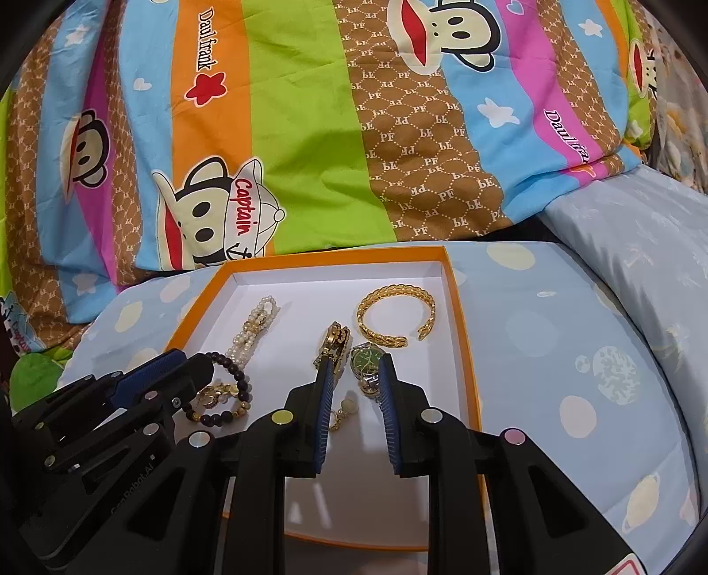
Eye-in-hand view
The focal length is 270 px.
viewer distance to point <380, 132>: 29.9 centimeters.
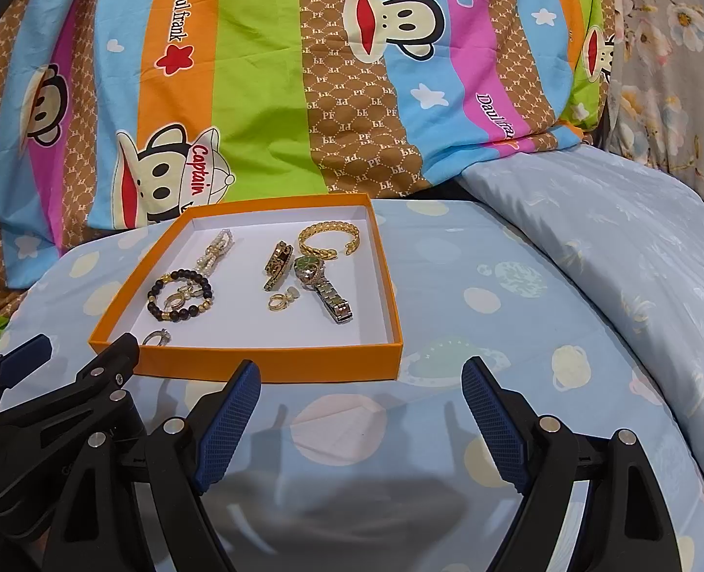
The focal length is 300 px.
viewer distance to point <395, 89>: 41.2 centimeters.
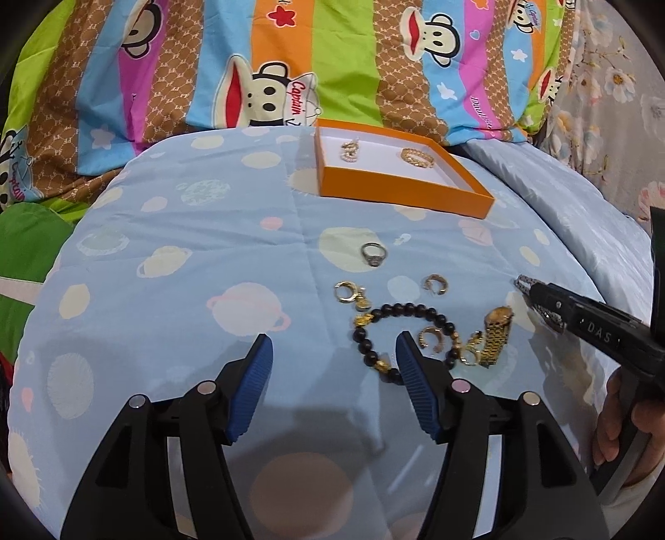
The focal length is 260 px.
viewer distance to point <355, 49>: 40.8 centimeters.
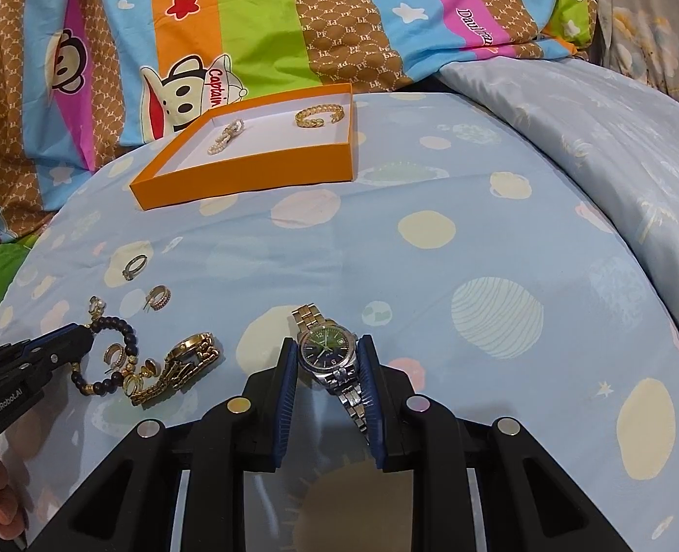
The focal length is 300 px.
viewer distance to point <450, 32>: 39.3 centimeters.
